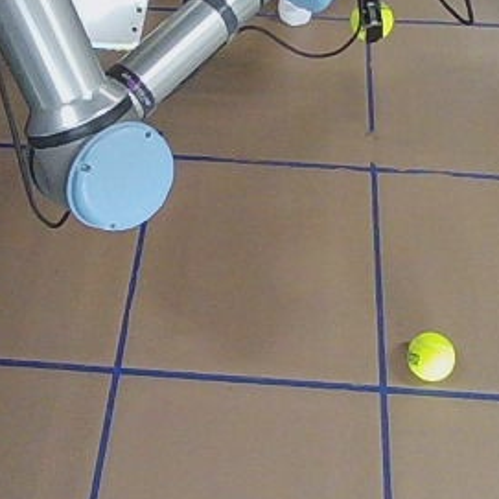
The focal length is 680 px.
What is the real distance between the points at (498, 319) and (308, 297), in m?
0.300
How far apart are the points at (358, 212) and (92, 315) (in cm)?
47.8
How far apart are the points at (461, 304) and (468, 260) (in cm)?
8.3
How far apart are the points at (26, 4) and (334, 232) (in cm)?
68.0
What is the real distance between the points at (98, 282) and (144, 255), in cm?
8.7
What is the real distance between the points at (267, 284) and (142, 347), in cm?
22.2
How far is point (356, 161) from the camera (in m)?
1.254
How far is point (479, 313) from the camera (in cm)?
108.1
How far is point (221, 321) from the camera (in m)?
1.067
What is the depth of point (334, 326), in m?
1.065
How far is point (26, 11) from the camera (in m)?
0.640
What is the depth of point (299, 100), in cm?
133.3
